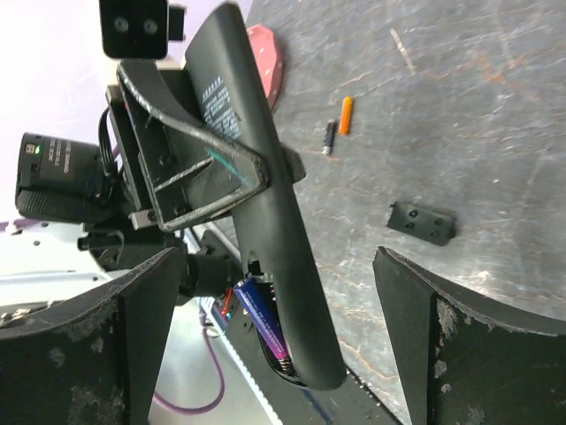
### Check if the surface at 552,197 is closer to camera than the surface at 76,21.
Yep

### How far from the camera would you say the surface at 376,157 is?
~0.361 m

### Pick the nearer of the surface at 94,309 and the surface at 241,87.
The surface at 94,309

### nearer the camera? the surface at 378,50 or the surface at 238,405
The surface at 378,50

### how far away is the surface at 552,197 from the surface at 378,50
~0.234 m

